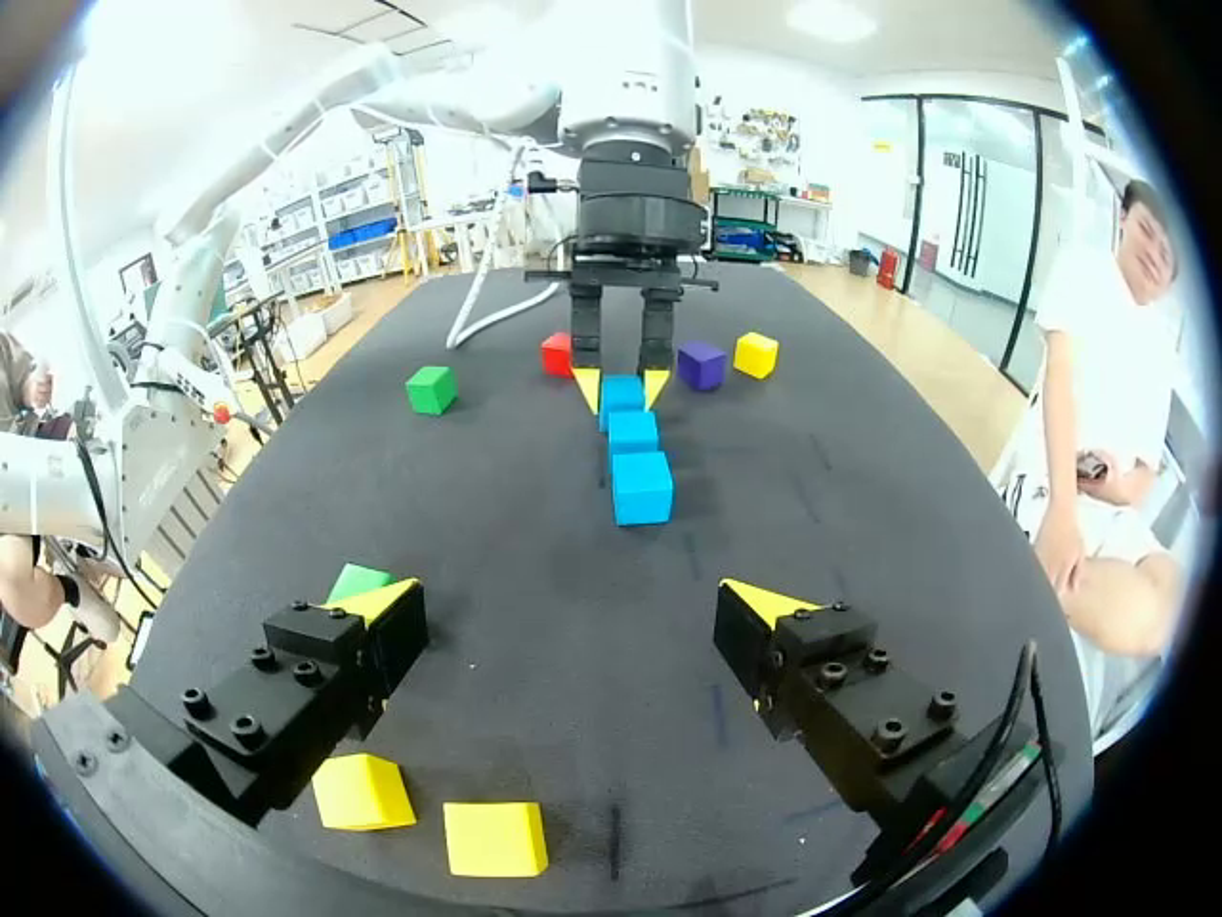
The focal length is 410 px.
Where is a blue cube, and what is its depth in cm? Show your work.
Pixel: (642, 486)
Edge pixels: (640, 454), (645, 525)
Size in the image = √((645 − 640)² + (525 − 454)²) = 71 px
Real size ≈ 4.0 cm
Distance from the camera = focal length × real size ÷ size in the image = 410 × 4.0 ÷ 71 = 23.1 cm
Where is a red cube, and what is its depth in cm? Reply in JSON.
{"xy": [558, 348], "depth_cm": 34.7}
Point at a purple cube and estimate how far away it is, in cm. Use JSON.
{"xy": [701, 363], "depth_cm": 31.7}
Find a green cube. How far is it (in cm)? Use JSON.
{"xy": [430, 390], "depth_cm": 31.3}
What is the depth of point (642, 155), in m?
0.21
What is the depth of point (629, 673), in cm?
15.9
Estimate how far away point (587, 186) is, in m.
0.20
